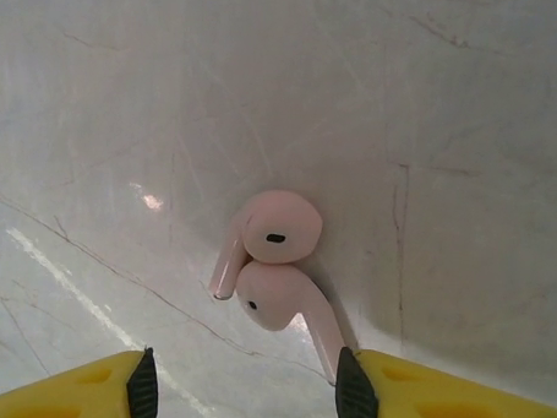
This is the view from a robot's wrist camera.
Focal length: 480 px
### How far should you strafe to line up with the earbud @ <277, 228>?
0.7 centimeters to the right

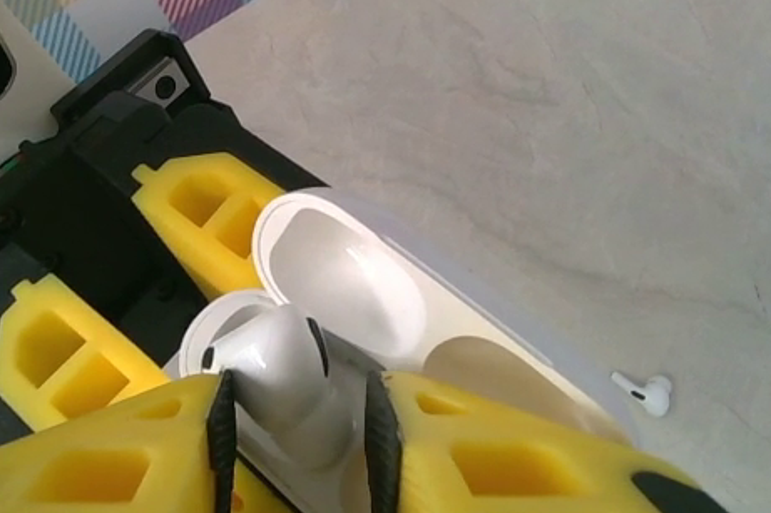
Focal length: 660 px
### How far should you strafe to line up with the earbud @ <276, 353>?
0.3 centimeters to the left

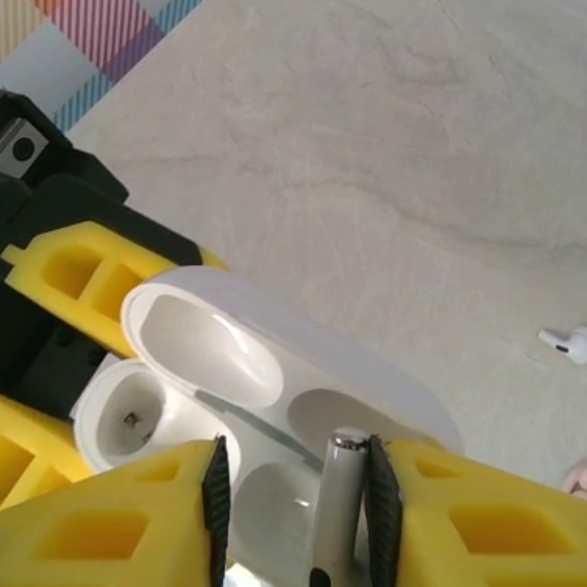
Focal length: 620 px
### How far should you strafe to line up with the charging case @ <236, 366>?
1.0 centimeters to the left

